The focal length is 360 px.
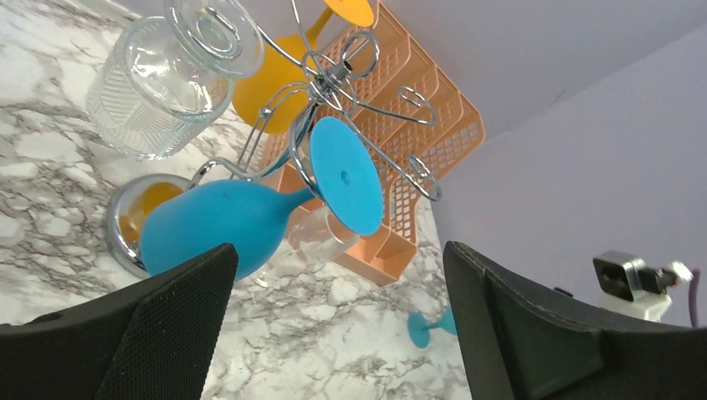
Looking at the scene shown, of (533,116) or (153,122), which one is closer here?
(153,122)

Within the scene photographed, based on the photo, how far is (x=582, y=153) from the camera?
2.738ft

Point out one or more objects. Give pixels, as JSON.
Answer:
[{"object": "blue wine glass", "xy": [221, 220]}, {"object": "wine glass rack", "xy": [333, 79]}]

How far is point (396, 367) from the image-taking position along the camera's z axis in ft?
2.192

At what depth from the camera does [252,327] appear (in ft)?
1.632

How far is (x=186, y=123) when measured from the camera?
0.222 meters

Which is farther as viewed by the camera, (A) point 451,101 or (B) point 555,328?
(A) point 451,101

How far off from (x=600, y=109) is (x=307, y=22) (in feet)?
2.261

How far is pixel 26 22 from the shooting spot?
0.448 metres

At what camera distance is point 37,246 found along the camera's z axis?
36.6 centimetres

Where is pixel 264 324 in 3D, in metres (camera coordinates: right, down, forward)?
(-0.132, 0.172, 0.514)

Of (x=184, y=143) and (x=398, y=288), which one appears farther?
(x=398, y=288)

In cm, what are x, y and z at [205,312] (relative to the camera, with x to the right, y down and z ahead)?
(-4.9, 3.5, 11.6)

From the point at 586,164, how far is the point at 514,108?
8.42 inches

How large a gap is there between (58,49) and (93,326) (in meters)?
0.566

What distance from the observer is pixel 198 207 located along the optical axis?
0.805ft

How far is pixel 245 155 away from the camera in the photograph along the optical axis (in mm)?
616

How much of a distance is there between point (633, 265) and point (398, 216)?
0.494 meters
